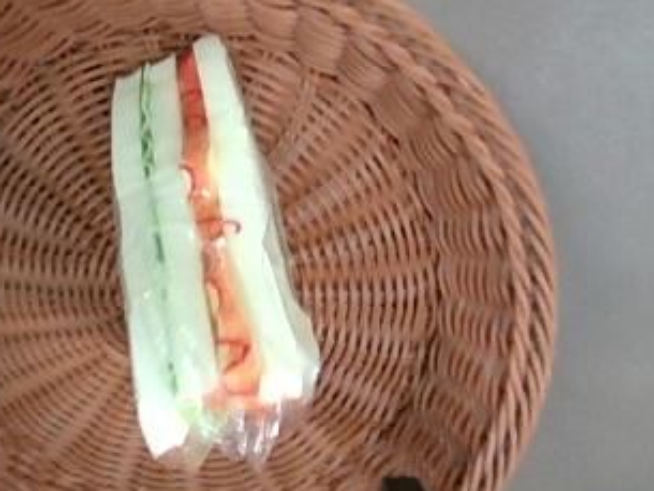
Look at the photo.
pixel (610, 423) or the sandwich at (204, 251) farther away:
pixel (610, 423)
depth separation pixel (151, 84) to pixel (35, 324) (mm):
53
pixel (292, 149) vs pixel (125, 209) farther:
pixel (292, 149)
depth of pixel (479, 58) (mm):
340
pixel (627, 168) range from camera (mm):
353
